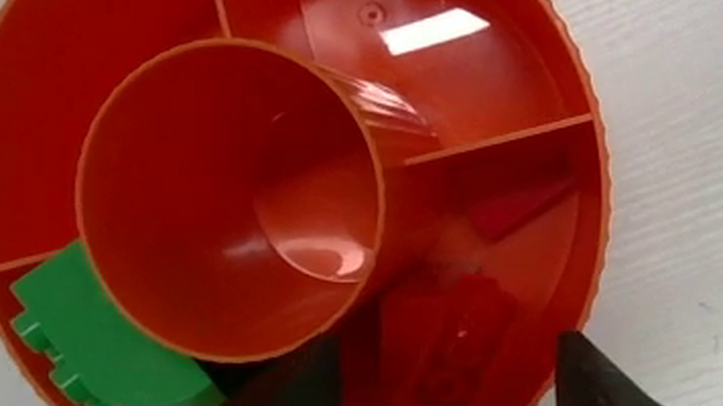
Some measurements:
Depth reading at the green lego?
A) 161 mm B) 87 mm C) 47 mm
A
Operator question: is the green lego to the gripper's left in this view?
A) Yes B) No
A
